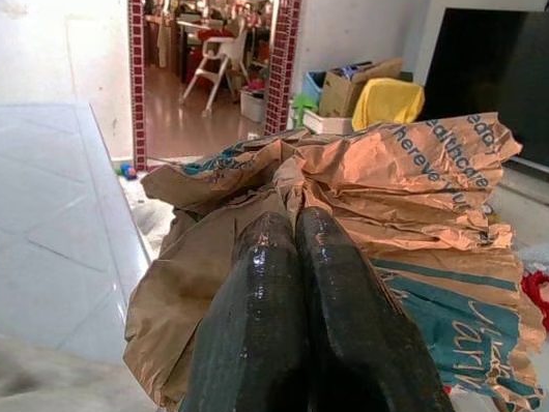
Give me the depth of the point at 254,153. Answer in centimetres. -> 13.3cm.
Please report the distance between the lens and the point at 220,196. Answer in centimetres. -> 13.2cm.
What depth does the camera see the point at 141,340 at? Answer in centimetres. -> 10.7cm.
What depth would a depth sensor at the camera report for the point at 524,312? Answer in centimetres. -> 12.6cm.
